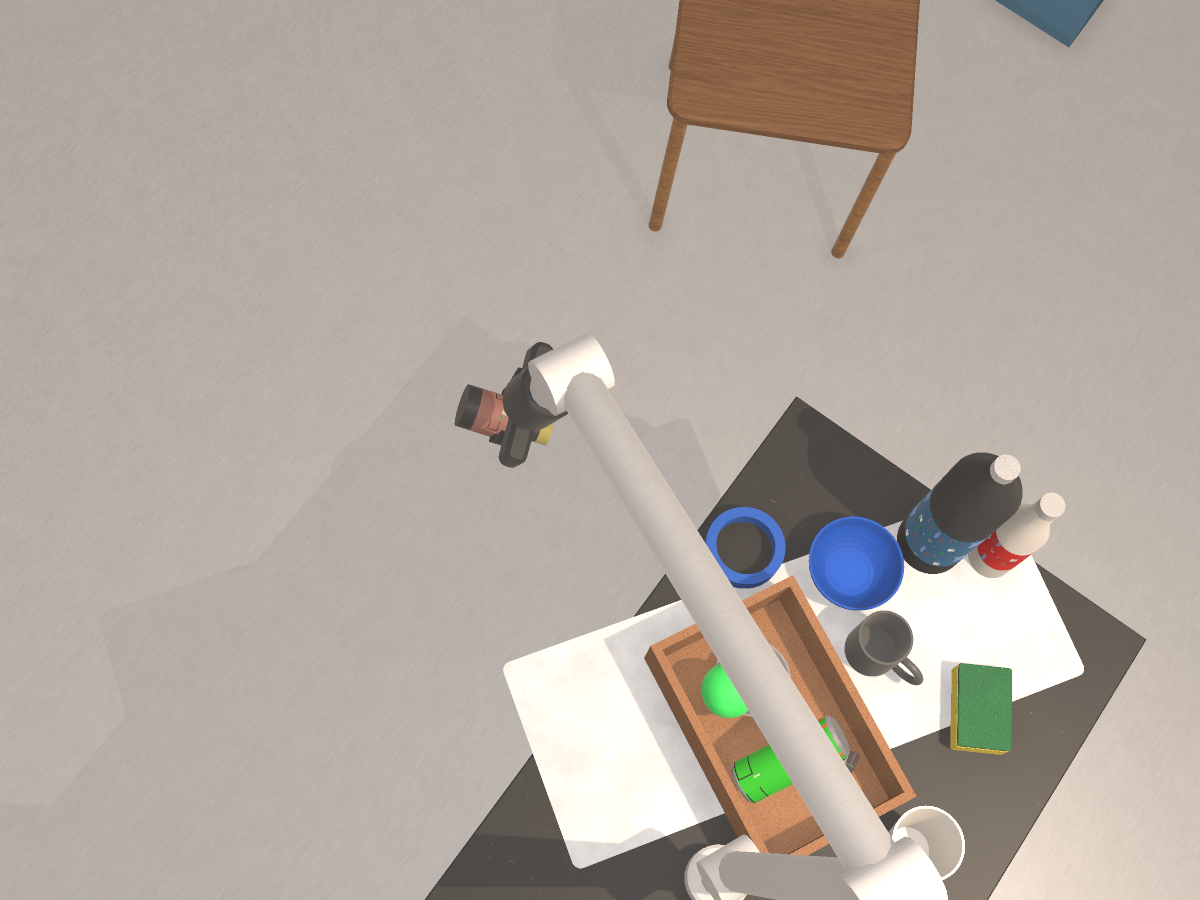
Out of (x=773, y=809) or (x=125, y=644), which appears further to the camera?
(x=125, y=644)

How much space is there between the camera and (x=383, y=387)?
3.044m

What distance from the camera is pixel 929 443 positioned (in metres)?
3.095

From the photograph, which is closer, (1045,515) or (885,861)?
(885,861)

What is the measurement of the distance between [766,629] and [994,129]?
1755 millimetres

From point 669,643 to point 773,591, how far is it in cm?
14.6

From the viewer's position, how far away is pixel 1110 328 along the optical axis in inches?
126.27

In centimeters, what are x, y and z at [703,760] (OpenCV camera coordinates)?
(12.5, 37.4, 188.5)

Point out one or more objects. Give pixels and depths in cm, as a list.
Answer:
- bottle (1017,537): 188.4 cm
- mug (882,647): 198.0 cm

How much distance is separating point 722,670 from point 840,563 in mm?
240

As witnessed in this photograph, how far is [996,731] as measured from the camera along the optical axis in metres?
1.925

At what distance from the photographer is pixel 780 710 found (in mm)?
1255

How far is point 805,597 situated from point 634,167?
153.9 cm

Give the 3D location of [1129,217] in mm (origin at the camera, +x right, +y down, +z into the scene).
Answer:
(1115, -490, 3295)

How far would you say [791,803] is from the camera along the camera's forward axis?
6.264ft

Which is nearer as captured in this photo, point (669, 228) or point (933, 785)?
point (933, 785)

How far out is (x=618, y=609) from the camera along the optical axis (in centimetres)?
293.8

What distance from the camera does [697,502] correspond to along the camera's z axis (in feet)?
9.902
